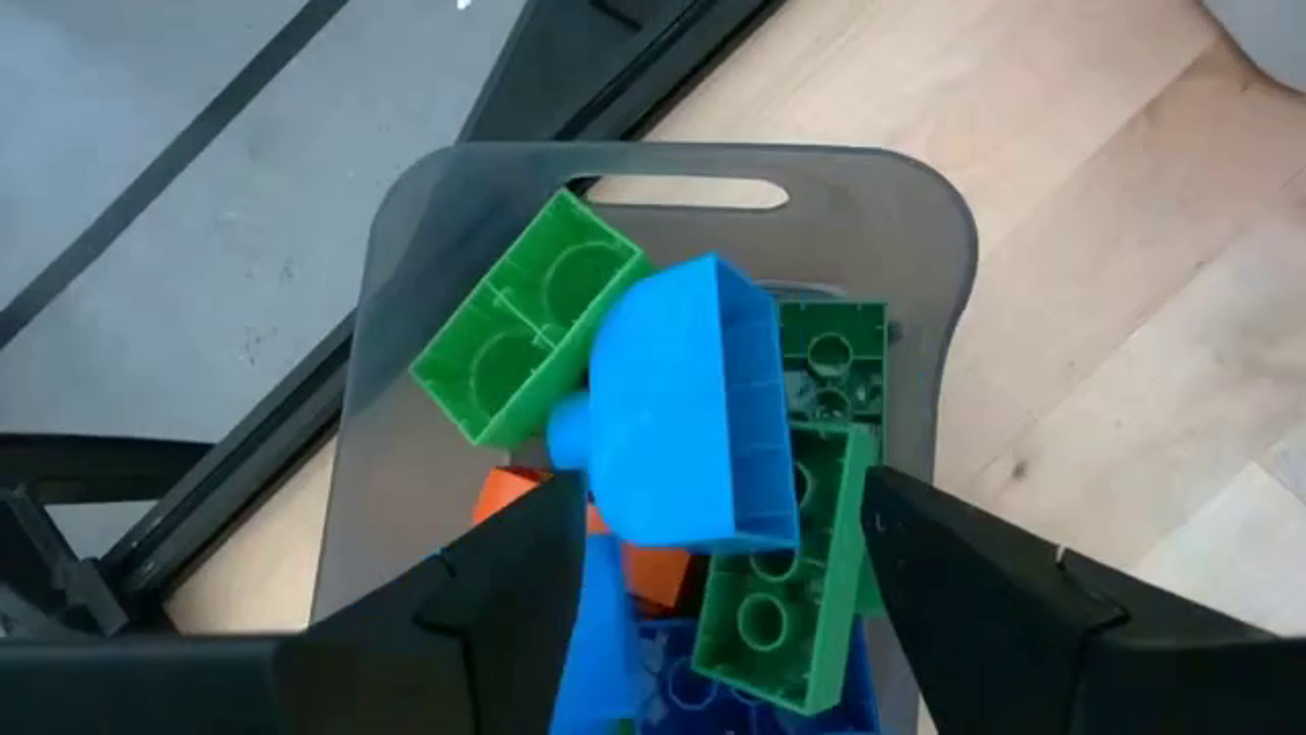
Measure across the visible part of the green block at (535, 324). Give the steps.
Actual size ≈ 5.9 cm
Edges: (454, 422), (614, 231)
Size in the image = √((614 − 454)² + (422 − 231)²) = 249 px
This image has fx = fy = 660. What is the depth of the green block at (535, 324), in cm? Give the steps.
Distance = focal length × actual size / size in the image = 660 × 5.9 / 249 = 15.6 cm
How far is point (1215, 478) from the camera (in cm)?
18.8
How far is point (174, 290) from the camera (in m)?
1.242
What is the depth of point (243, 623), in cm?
24.1
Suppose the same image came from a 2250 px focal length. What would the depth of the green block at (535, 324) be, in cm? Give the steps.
Distance = focal length × actual size / size in the image = 2250 × 5.9 / 249 = 53.3 cm
